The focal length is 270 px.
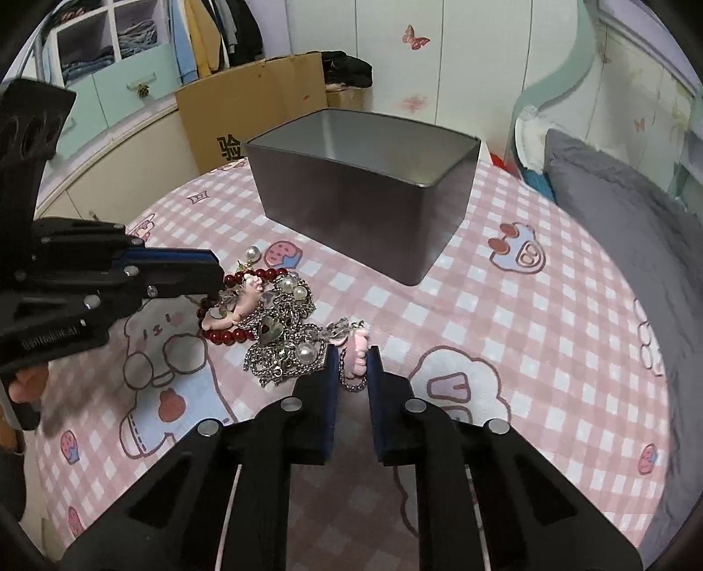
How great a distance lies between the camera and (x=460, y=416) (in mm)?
108

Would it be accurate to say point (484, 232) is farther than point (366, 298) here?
Yes

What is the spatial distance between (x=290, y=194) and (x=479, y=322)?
141 millimetres

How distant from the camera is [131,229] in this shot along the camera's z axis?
232mm

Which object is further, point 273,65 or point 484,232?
point 273,65

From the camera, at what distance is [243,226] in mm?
209

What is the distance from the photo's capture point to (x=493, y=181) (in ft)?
0.77

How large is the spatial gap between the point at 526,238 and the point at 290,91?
76.6 centimetres

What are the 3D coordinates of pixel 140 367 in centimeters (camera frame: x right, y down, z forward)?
(-13.4, 5.2, 12.9)

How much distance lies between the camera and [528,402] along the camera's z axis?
0.351ft

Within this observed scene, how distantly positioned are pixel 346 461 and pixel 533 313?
0.13 meters

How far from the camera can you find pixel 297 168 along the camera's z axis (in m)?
0.15

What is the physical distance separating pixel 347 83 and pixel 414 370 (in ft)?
3.82

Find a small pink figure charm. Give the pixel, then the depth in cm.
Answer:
(246, 303), 15.1 cm

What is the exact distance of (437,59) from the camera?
853mm

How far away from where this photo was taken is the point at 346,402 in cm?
11.8

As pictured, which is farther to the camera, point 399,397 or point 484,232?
point 484,232

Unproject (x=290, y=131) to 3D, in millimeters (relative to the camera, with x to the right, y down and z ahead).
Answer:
(-49, -126, 193)
